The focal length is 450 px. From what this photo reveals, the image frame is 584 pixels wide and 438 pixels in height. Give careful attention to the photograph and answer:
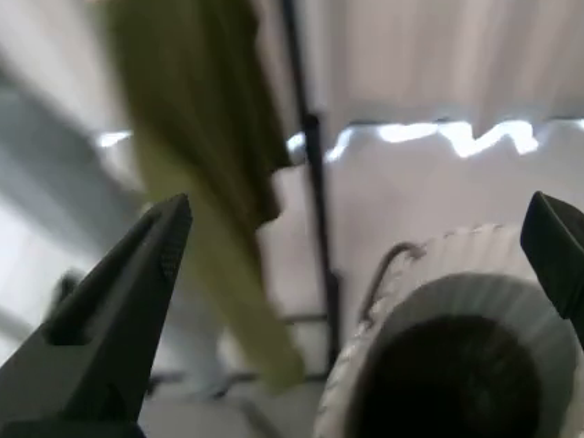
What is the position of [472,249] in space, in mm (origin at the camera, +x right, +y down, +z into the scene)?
(295, 49, 705)

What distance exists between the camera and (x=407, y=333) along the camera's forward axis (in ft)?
2.961

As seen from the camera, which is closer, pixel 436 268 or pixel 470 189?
pixel 436 268

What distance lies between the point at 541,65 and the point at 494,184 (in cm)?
35.0

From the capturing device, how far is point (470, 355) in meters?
0.944

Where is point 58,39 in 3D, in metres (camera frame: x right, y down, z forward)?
(-0.625, -0.484, 1.240)

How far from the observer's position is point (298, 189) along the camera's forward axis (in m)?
1.362

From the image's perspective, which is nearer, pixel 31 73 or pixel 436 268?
pixel 436 268

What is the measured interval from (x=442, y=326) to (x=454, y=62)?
73.6 centimetres

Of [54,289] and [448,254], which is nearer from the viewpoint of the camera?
[448,254]

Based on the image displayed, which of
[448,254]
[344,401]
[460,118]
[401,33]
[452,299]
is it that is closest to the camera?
[344,401]

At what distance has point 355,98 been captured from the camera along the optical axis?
1366mm

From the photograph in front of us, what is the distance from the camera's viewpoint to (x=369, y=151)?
1.394 meters

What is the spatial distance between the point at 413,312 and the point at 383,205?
497 millimetres

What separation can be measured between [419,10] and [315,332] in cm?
84.4

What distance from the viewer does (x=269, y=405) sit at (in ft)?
3.357

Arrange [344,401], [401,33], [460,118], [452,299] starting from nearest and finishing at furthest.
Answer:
[344,401]
[452,299]
[401,33]
[460,118]

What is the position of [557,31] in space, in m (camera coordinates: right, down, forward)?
(0.682, -0.483, 1.088)

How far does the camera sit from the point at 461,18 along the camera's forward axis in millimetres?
1089

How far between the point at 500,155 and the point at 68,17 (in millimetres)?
1248

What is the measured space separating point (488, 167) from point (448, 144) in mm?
144

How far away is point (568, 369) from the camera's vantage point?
732mm

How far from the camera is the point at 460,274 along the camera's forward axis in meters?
0.761
